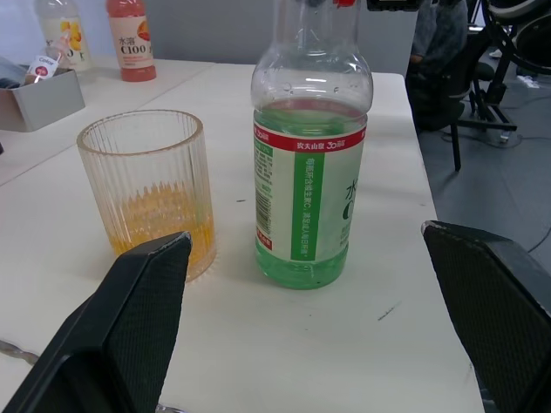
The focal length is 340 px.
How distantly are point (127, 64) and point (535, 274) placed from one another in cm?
66.8

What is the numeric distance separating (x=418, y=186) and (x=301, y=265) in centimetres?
17.3

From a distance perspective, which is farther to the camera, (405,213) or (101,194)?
(405,213)

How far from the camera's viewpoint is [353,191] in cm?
19.3

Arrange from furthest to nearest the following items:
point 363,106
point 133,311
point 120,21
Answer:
point 120,21, point 363,106, point 133,311

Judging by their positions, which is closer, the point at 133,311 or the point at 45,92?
the point at 133,311

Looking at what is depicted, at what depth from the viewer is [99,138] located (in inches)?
7.91

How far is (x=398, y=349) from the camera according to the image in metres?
0.181

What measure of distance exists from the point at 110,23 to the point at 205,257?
0.539 meters

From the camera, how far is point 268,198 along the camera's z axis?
196 millimetres

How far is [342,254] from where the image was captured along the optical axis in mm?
214

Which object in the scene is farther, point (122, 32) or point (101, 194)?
point (122, 32)

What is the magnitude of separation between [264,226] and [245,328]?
6.0cm

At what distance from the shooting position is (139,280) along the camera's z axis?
68 millimetres

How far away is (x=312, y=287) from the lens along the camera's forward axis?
0.218 meters

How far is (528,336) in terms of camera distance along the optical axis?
0.060m

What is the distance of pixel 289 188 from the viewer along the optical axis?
0.185 m

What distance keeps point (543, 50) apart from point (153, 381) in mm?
403

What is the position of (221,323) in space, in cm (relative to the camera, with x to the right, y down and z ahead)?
(-3.1, 6.7, 19.8)

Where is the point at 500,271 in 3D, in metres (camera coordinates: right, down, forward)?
(0.045, 0.013, 0.067)

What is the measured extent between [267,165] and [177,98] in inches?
16.01

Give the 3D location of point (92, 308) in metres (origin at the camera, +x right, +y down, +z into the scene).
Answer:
(-0.033, 0.019, 0.062)

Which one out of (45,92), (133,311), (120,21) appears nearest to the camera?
(133,311)
